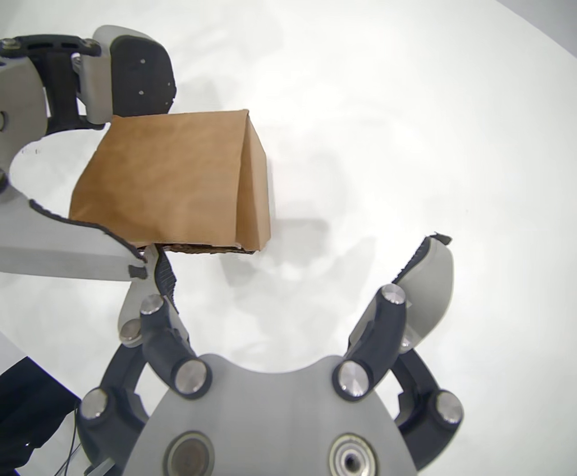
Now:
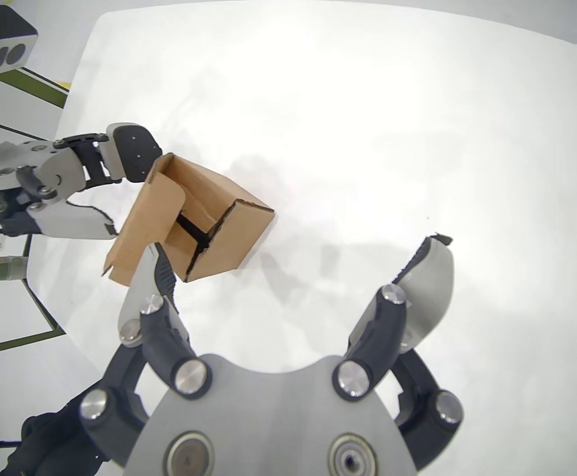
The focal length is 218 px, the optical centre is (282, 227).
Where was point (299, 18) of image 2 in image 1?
out of view
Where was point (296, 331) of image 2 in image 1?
[320, 322]
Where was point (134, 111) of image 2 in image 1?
[105, 15]
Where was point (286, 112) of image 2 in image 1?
[339, 68]
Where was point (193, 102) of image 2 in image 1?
[204, 19]
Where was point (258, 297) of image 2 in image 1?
[278, 285]
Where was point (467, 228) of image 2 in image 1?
[498, 231]
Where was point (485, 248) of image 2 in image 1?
[508, 250]
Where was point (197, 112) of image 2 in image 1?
[210, 36]
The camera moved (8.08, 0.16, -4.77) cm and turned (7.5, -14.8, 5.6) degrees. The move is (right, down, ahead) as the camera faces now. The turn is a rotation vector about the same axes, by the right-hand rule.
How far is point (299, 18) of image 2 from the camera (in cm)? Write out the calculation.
Same point in image 1: out of view, so can't triangulate
Depth: about 23.1 cm
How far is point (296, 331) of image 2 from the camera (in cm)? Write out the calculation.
Same point in image 1: (320, 322)
Lens distortion: small
Corrected for the turn = (320, 322) rotated by (-7.5, 14.8, -5.6) degrees = (400, 362)
Shift in x = 400 - 296 = 104 px
Pixels from centre = 400 - 282 = 118 px
Depth = (focal length * move right - pixels from centre * move ahead) / shift = (218 * 8.08 - 118 * (-4.77)) / 104 = (1761.44 - (-562.86)) / 104 = 2324.3 / 104 = 22.3 cm
